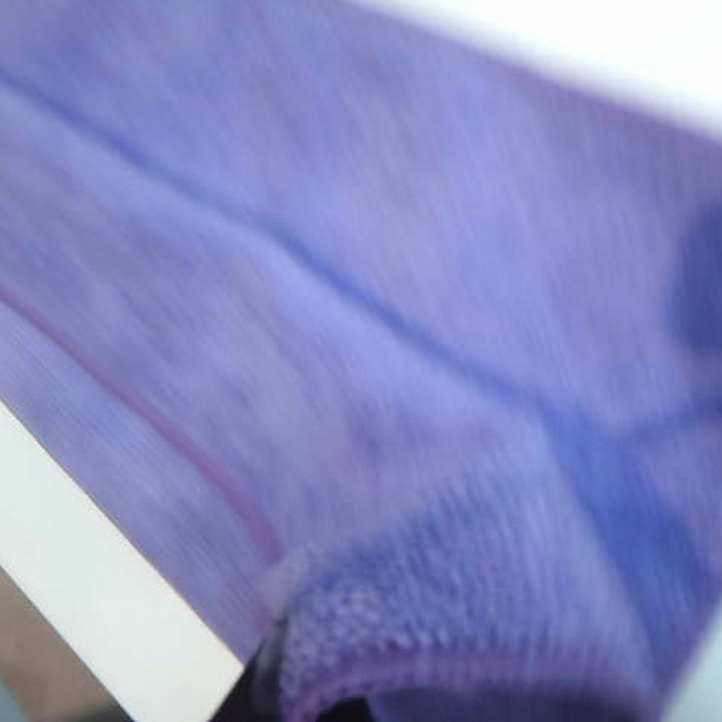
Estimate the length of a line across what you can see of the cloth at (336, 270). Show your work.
True size ≈ 15.0 cm
Opposite edges: (205, 620), (427, 31)
Size in the image = √((427 - 205)² + (620 - 31)²) = 629 px
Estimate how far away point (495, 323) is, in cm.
14.0
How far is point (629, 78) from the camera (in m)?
0.132
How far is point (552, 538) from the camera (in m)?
0.131
